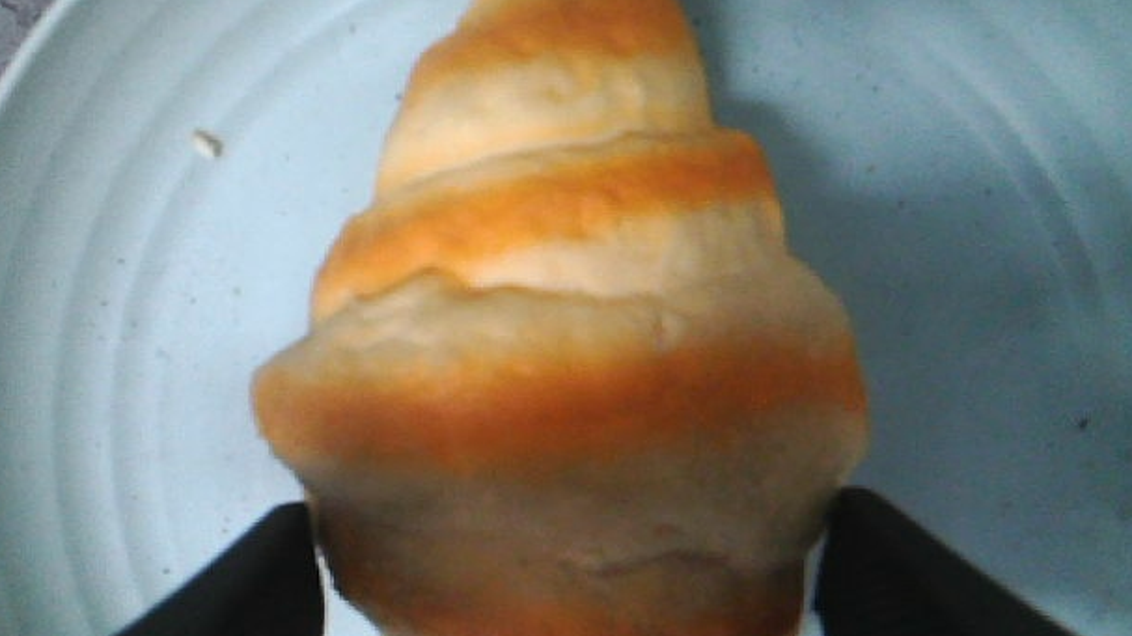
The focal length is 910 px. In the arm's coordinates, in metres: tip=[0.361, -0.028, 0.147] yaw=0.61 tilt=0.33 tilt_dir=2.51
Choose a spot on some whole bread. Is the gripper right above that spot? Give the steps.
Whole bread: at (566, 411)
Where the gripper would land: (584, 563)
Gap right in the picture: about 0.000 m
Gap up in the picture: about 0.022 m
Picture right, in the arm's axes = (cos(yaw), sin(yaw)) = (cos(0.61), sin(0.61)) = (0.820, 0.573)
Picture up, in the arm's axes = (-sin(yaw), cos(yaw)) = (-0.573, 0.820)
Move = gap right * picture right + gap up * picture up = 0.000 * (0.820, 0.573) + 0.022 * (-0.573, 0.820) = (-0.013, 0.018) m
Target = tip + move = (0.361, -0.028) + (-0.013, 0.018) = (0.348, -0.010) m
Distance to move = sqrt((-0.013)^2 + 0.018^2) = 0.022 m
Lined up (within 0.02 m)? 0.022 >= 0.02, so no
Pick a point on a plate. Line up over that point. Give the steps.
Plate: at (942, 60)
Where the gripper would land: (584, 563)
Gap right in the picture: about 0.054 m
Gap up in the picture: about 0.068 m
Picture right, in the arm's axes = (cos(yaw), sin(yaw)) = (cos(0.61), sin(0.61)) = (0.820, 0.573)
Picture up, in the arm's axes = (-sin(yaw), cos(yaw)) = (-0.573, 0.820)
Move = gap right * picture right + gap up * picture up = 0.054 * (0.820, 0.573) + 0.068 * (-0.573, 0.820) = (0.005, 0.087) m
Target = tip + move = (0.361, -0.028) + (0.005, 0.087) = (0.366, 0.059) m
Distance to move = sqrt(0.005^2 + 0.087^2) = 0.087 m
Lined up to begin with (within 0.02 m)? 0.087 >= 0.02, so no
